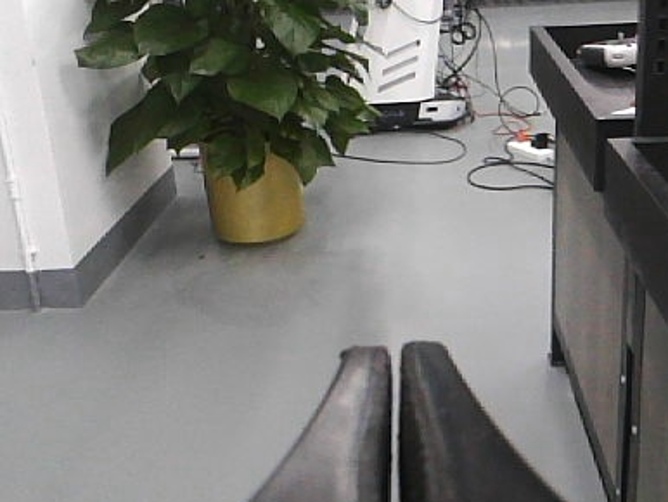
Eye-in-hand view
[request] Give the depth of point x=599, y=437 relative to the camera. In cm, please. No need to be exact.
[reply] Looks like 150 centimetres.
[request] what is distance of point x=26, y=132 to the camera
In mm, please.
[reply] Depth: 2086 millimetres.
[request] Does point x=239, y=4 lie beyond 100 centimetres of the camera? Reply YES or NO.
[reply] YES
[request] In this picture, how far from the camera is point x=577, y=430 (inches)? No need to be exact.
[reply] The camera is 69 inches from point x=577, y=430.
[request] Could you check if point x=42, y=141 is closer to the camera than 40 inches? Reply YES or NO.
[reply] NO
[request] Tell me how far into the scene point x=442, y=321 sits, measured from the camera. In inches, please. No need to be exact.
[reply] It's 83 inches away.
